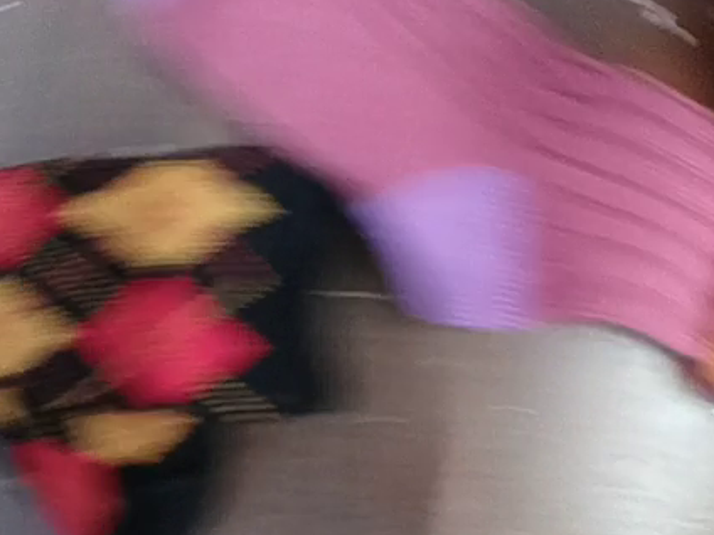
| the spot at pixel (320, 207) ↔ the spot at pixel (196, 17) distance (metres) | 0.079 |
| distance from camera to the spot at pixel (570, 456) (metres) | 0.143 |
| distance the spot at pixel (324, 184) to the spot at pixel (570, 456) (metres) | 0.102 |
| the spot at pixel (391, 86) → the spot at pixel (218, 105) length (metres) | 0.052 |
| estimated depth of the spot at pixel (218, 105) (metres) | 0.165 |
| depth of the spot at pixel (359, 105) (metres) | 0.157 |
| the spot at pixel (320, 207) distance from lens (metres) | 0.156 |
